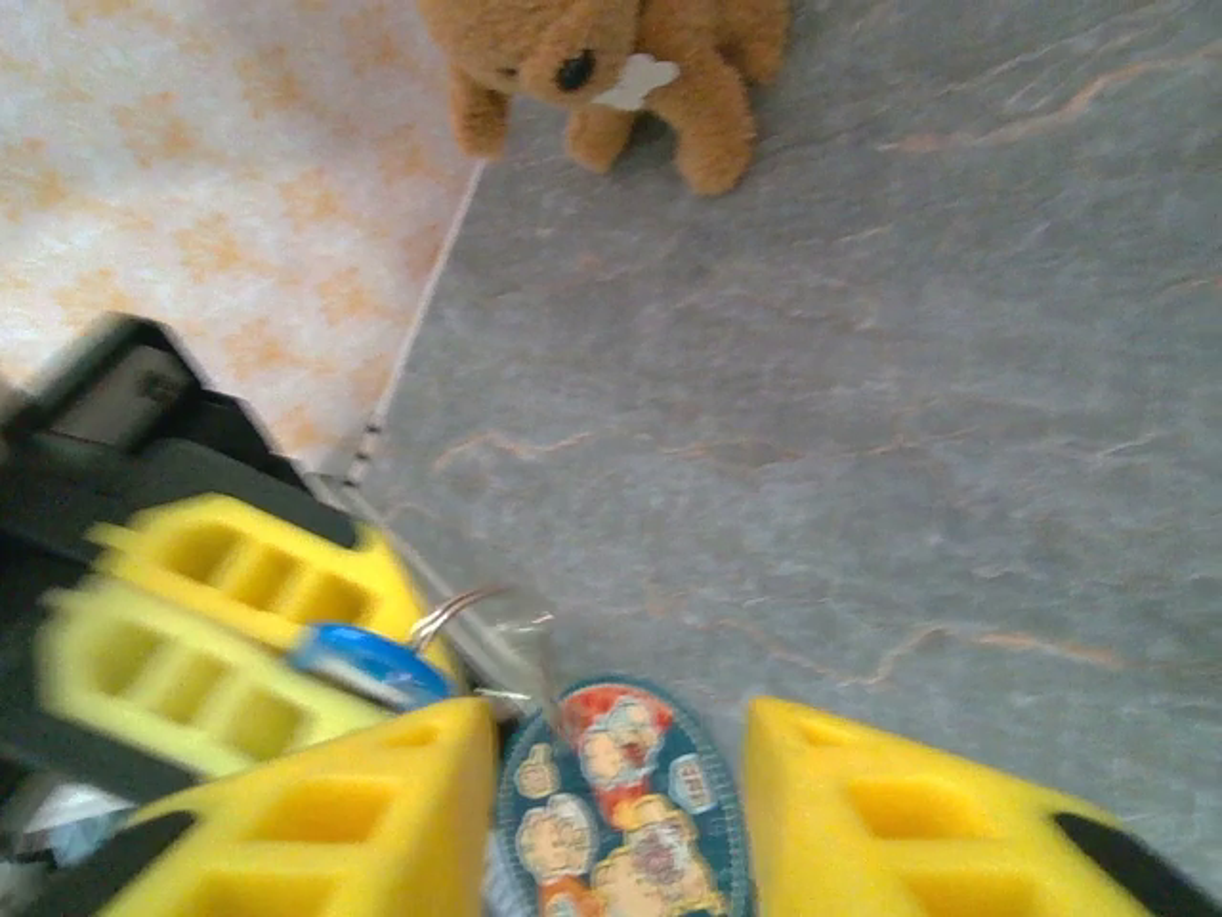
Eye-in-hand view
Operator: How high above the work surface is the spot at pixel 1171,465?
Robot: Approx. 0.0 cm.
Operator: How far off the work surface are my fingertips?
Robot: Approx. 30.2 cm.
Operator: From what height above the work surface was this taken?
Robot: Approx. 37.9 cm.
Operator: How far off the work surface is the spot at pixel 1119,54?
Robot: Approx. 0.0 cm.
